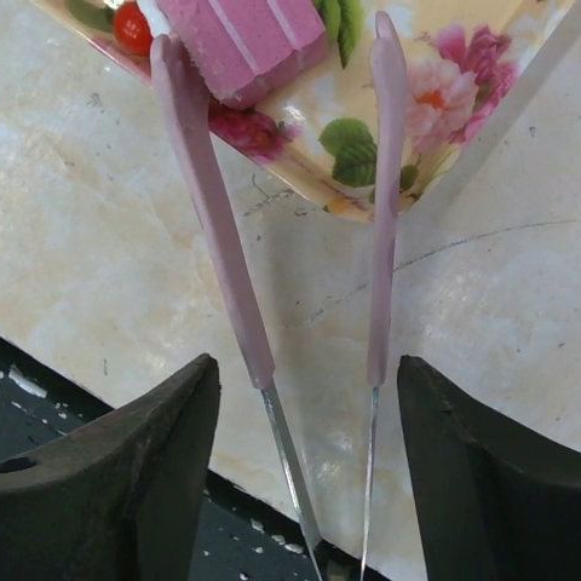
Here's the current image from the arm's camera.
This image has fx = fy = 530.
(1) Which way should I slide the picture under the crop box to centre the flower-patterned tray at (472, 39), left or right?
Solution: left
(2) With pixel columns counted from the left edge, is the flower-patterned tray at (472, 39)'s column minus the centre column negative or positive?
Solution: positive
